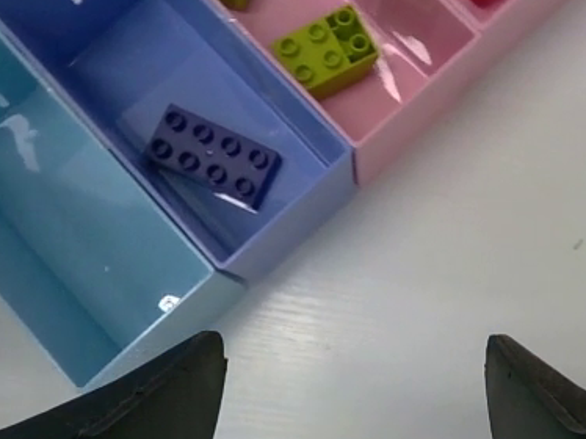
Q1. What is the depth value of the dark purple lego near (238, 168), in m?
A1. 0.315 m

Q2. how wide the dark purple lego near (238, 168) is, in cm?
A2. 3.1 cm

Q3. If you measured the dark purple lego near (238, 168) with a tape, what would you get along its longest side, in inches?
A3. 2.6 in

